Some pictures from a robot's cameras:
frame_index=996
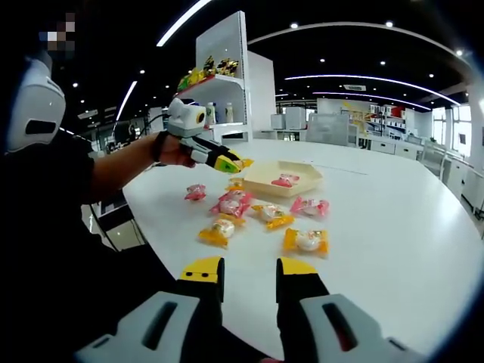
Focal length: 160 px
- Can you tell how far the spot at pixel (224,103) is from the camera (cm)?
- Around 126.5 cm.
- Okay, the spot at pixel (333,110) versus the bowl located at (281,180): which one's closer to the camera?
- The bowl located at (281,180).
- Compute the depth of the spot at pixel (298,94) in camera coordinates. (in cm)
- Around 542.7 cm.
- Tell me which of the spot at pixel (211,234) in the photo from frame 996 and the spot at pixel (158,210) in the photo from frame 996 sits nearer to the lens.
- The spot at pixel (211,234) in the photo from frame 996.
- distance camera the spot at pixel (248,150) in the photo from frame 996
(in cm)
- Around 94.4 cm.
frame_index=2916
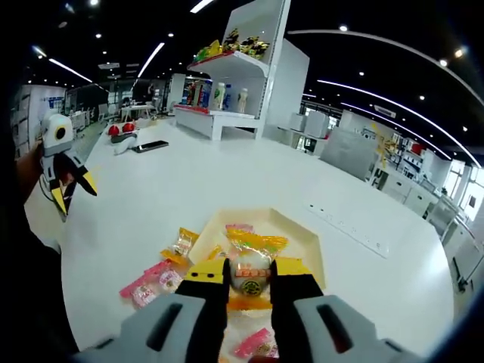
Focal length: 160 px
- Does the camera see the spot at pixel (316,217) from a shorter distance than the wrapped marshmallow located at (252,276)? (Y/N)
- N.
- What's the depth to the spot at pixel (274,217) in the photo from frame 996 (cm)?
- Around 25.6 cm.
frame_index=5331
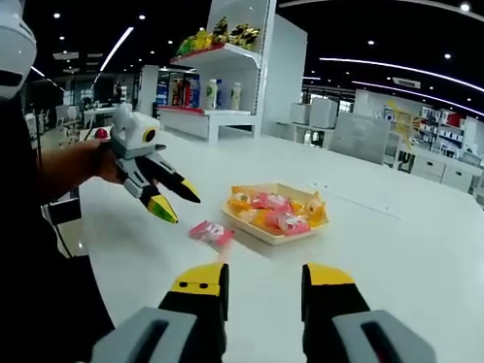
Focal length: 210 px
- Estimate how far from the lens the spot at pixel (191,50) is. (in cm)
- Around 113.7 cm.
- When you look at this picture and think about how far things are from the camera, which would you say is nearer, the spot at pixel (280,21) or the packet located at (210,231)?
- The packet located at (210,231).
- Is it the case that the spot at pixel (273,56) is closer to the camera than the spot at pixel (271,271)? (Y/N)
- N.
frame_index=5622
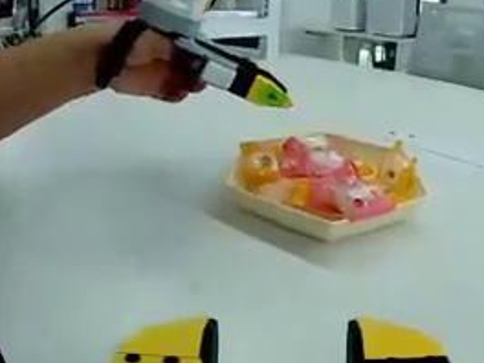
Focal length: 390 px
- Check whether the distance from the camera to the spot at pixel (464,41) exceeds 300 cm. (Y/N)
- N.
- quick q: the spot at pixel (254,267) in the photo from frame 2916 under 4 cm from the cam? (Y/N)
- N.
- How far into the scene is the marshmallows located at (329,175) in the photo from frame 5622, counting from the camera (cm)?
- Around 36.8 cm.
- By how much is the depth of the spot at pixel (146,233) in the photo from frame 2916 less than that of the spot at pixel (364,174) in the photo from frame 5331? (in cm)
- 51.6 cm.
